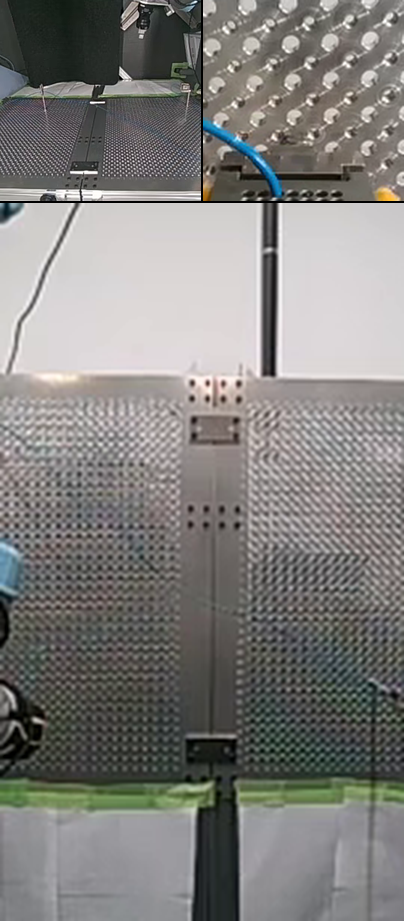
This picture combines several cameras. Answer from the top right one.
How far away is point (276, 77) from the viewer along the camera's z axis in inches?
10.36

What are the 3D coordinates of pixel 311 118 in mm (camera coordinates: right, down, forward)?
(4, 10, 271)

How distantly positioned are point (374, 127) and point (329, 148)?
0.03m

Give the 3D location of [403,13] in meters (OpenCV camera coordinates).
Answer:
(0.051, -0.044, 0.253)

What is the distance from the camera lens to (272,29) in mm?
256

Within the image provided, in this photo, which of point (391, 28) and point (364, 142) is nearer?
point (391, 28)

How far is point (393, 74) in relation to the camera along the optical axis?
0.26 m

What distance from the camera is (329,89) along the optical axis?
26.5cm

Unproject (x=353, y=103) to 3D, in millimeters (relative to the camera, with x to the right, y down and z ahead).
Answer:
(27, 2, 268)

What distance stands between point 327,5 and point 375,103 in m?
0.06

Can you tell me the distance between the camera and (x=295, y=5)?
0.25m

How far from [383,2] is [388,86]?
1.76 inches

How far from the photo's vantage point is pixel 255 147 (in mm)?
277

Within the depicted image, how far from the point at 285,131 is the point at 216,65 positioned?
5.3 centimetres

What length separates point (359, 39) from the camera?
0.26 m

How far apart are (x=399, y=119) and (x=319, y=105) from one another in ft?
0.15

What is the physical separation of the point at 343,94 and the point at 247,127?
0.188 feet

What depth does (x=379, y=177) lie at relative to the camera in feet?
0.93

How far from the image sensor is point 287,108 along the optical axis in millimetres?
269
